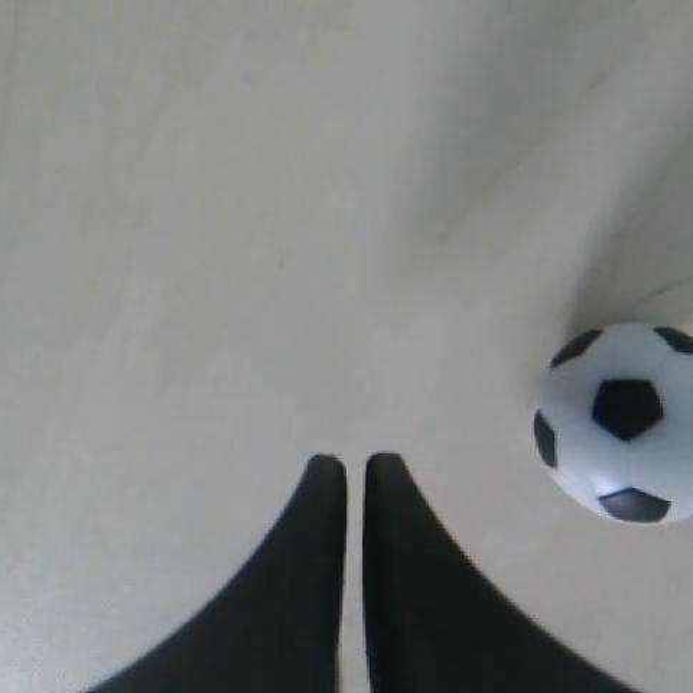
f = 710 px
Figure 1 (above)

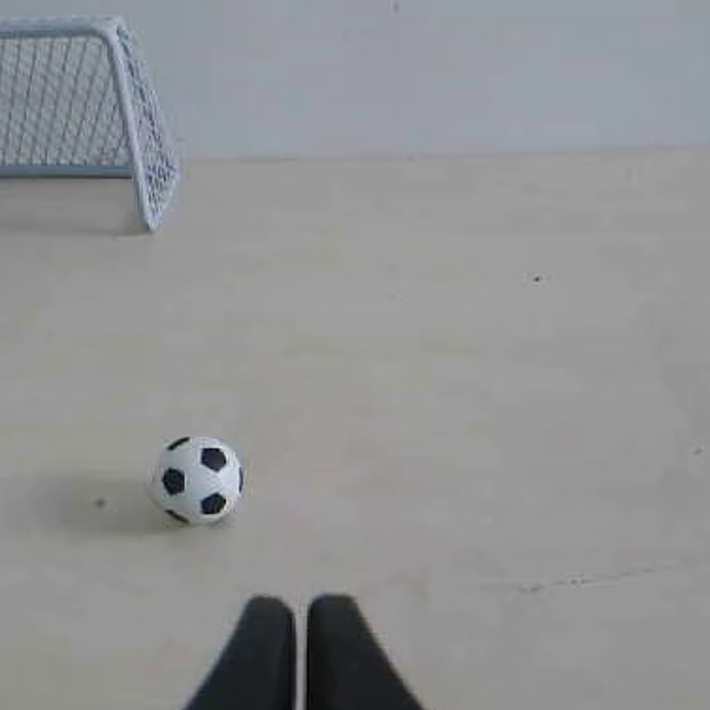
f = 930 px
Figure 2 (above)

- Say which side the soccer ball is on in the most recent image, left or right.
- left
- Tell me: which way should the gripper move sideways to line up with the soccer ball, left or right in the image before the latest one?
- right
